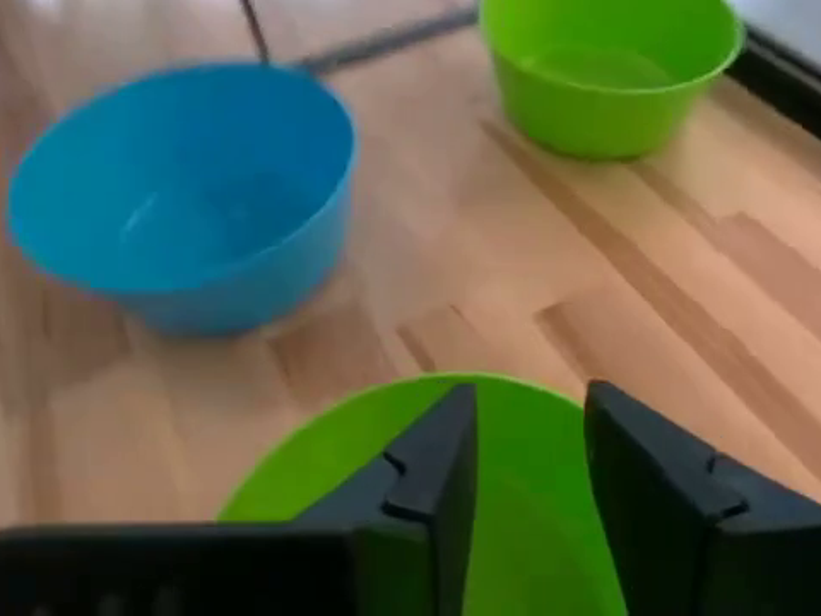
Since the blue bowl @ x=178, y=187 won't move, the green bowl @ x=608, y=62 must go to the left in the image to meet it.
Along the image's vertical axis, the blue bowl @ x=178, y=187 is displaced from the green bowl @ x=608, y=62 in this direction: down.
